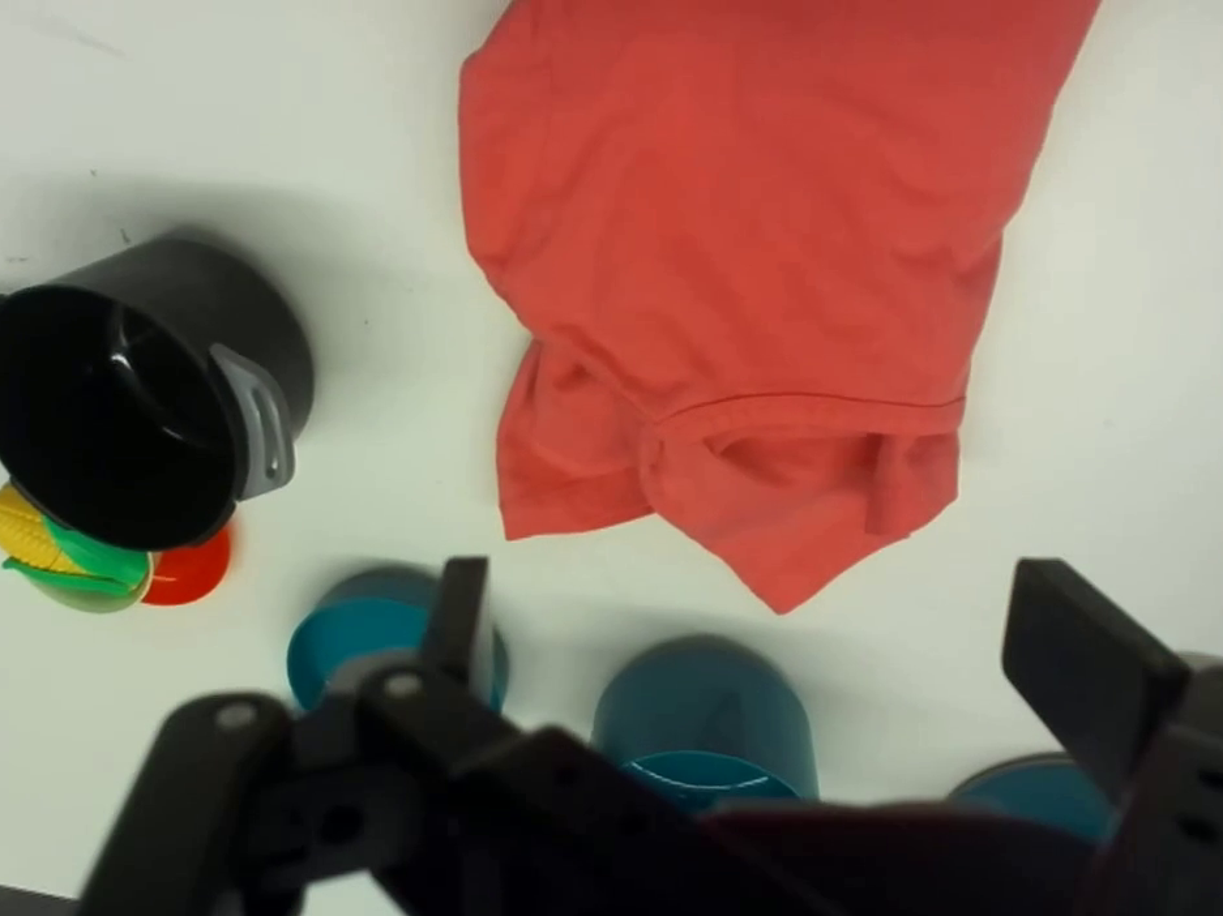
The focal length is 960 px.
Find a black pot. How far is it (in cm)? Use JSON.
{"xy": [131, 389], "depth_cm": 44.9}
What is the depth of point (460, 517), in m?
0.470
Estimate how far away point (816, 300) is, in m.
0.361
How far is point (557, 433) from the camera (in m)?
0.416
